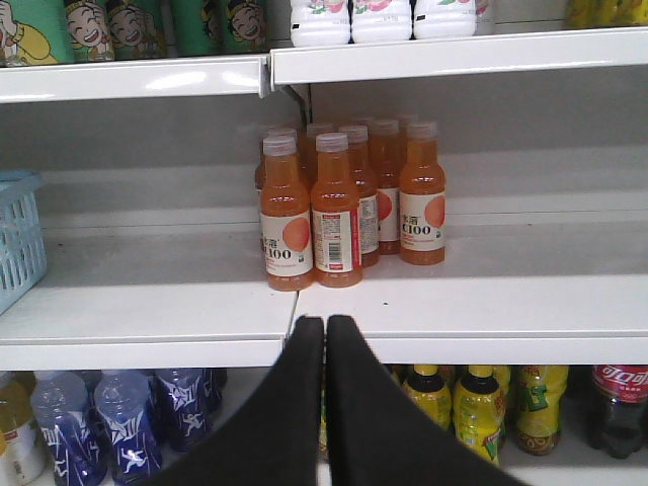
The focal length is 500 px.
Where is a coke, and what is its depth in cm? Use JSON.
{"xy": [618, 402], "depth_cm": 70.3}
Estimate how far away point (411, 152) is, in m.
0.674
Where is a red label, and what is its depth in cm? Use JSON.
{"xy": [624, 382], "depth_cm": 68.8}
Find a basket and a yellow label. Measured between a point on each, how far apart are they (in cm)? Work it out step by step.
Basket: at (23, 263), depth ≈ 67.5 cm
Yellow label: at (478, 414), depth ≈ 63.9 cm
Difference in the image plane ≈ 62.6 cm
Depth difference = 67.5 − 63.9 = 3.6 cm
Distance = √(difference in the image plane² + depth difference²) = √(62.6² + 3.6²) = 62.7 cm
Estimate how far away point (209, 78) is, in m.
0.453
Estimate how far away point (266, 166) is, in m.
0.621
